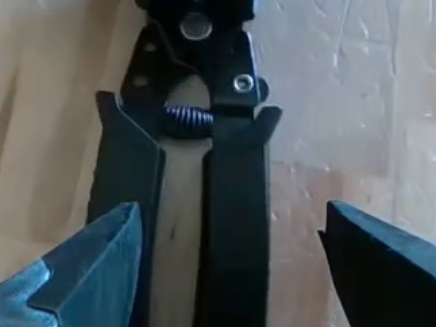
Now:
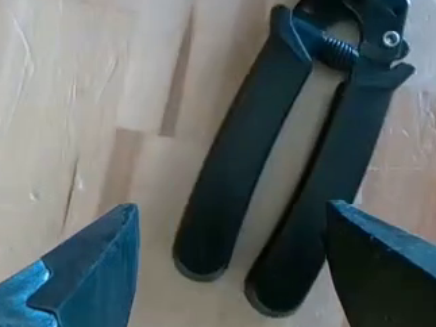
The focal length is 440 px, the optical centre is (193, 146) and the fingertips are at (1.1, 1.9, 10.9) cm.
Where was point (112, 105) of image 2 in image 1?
out of view
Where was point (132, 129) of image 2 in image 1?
out of view
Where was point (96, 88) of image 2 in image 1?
out of view
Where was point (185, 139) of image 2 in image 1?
out of view
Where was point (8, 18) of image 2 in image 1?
out of view
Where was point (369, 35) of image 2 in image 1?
[216, 87]
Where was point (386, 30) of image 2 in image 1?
[235, 75]
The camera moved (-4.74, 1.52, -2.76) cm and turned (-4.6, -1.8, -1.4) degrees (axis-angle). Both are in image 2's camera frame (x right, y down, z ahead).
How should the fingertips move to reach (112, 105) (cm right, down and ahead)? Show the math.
Match in image 1: out of view, so can't triangulate
Depth by eye ≈ 15.1 cm
Right of the camera = (x - centre x) × depth / focal length = (112 - 193) × 15.1 / 440 = -2.8 cm
Down from the camera = (y - centre y) × depth / focal length = (105 - 146) × 15.1 / 440 = -1.4 cm
From the fingertips = (right, down, depth) - fingertips = (-2.8, -1.4, 15.1) - (1.1, 1.9, 10.9) = (-3.9, -3.3, 4.2) cm
Is that point where the fingertips would close? no
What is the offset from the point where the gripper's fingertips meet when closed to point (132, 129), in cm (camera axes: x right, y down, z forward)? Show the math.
Match in image 1: out of view, so can't triangulate
Depth by eye ≈ 15.0 cm
Right of the camera = (x - centre x) × depth / focal length = (132 - 193) × 15.0 / 440 = -2.1 cm
Down from the camera = (y - centre y) × depth / focal length = (129 - 146) × 15.0 / 440 = -0.6 cm
From the fingertips = (right, down, depth) - fingertips = (-2.1, -0.6, 15.0) - (1.1, 1.9, 10.9) = (-3.2, -2.5, 4.1) cm
Is that point where the fingertips would close? no
